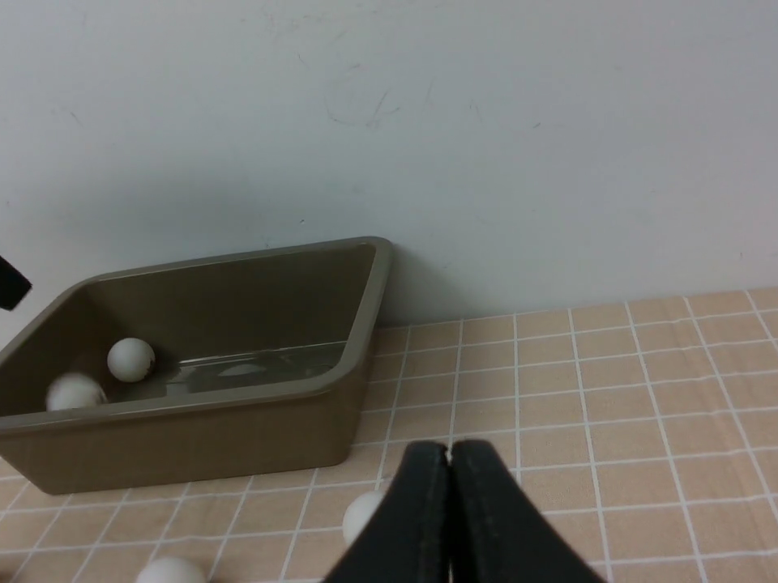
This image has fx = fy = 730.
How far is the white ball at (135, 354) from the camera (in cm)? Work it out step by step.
Real span ≈ 3.9 cm
Edge pixels: (114, 375), (147, 343)
Span in the image = sqrt((147 - 114)^2 + (375 - 343)^2) = 46 px
Depth = focal length * real span / span in the image = 730 * 3.9 / 46 = 61.9 cm
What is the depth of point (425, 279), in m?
0.660
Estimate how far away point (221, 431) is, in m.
0.491
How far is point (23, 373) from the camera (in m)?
0.579
